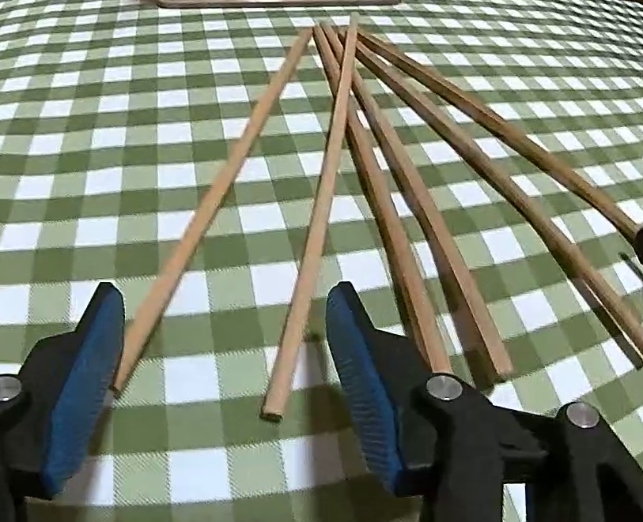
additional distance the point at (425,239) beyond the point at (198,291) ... 0.026 m
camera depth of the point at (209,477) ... 0.114 m
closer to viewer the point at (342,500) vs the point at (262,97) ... The point at (342,500)
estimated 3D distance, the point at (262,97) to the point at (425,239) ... 0.104 m
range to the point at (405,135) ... 0.219 m
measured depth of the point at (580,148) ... 0.235 m
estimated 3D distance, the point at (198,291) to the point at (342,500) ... 0.077 m
